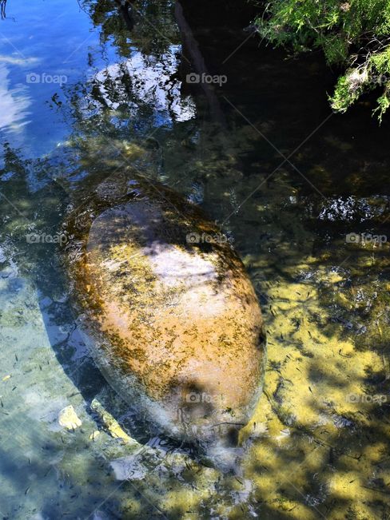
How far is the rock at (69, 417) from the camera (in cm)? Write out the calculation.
Endpoints: (62, 408), (75, 430)
Physical span ≈ 24.9 cm
Span in pixels = √((75 - 62)² + (430 - 408)²) = 26 px
Focal length ≈ 440 px
Depth = focal length × physical span / span in pixels = 440 × 24.9 / 26 = 421.4 cm
